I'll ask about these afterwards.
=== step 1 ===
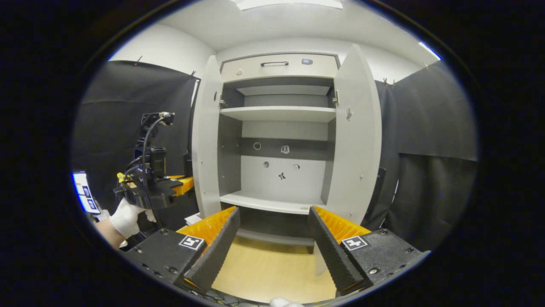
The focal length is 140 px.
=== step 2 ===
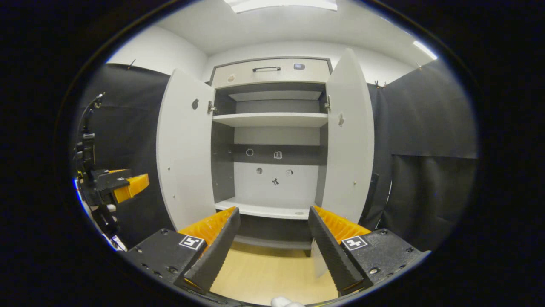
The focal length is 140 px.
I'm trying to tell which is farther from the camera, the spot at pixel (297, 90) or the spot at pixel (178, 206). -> The spot at pixel (297, 90).
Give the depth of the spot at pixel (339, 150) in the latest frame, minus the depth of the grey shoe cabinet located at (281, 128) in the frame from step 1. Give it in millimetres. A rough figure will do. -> -386 mm.
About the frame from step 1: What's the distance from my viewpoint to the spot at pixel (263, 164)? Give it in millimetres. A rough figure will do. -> 731 mm.
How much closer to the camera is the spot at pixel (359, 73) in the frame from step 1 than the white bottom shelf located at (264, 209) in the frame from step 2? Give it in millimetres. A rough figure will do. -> 378 mm.
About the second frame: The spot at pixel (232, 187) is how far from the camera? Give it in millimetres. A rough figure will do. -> 712 mm.
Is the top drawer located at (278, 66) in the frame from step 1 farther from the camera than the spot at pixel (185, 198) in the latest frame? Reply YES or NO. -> YES.
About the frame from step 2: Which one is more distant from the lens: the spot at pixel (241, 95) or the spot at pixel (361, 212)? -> The spot at pixel (241, 95).
